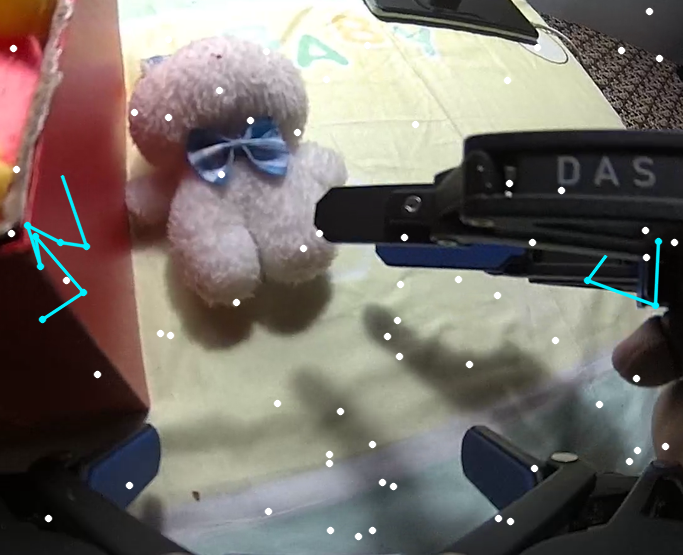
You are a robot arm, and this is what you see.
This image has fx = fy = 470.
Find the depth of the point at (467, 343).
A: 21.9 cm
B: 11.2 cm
A: 21.9 cm
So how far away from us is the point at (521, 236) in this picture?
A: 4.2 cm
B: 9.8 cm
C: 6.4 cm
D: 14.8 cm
B: 9.8 cm
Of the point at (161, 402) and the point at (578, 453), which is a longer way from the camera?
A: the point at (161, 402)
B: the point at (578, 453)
B: the point at (578, 453)
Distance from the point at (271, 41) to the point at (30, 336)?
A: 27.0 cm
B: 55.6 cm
A: 27.0 cm
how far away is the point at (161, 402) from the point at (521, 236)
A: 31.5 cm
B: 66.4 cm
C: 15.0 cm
C: 15.0 cm
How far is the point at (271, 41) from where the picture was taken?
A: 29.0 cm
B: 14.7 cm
A: 29.0 cm
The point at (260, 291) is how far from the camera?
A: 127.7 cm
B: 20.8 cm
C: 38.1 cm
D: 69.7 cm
B: 20.8 cm
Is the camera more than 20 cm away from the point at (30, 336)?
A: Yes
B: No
B: No
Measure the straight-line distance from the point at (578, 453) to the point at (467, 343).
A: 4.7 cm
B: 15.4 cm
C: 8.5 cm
C: 8.5 cm
